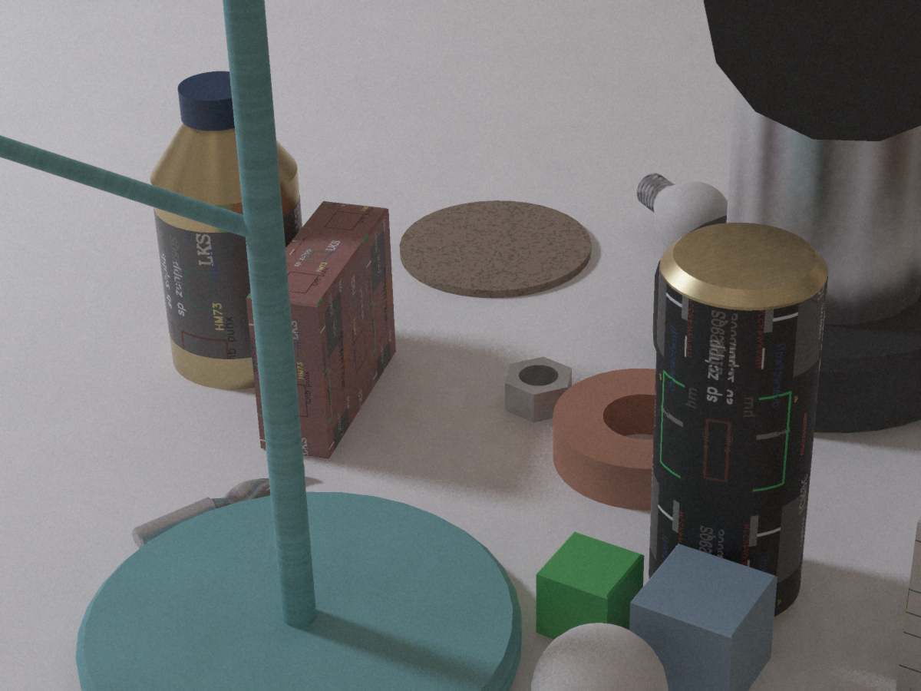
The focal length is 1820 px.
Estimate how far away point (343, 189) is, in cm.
92.9
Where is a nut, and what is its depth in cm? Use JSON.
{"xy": [536, 388], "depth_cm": 73.7}
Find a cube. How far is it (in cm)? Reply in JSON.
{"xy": [586, 586], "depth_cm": 60.6}
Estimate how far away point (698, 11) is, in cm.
113.1
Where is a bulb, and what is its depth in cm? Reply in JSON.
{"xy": [679, 206], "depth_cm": 83.6}
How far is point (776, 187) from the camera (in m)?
0.713
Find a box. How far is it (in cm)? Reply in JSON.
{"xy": [336, 319], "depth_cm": 70.8}
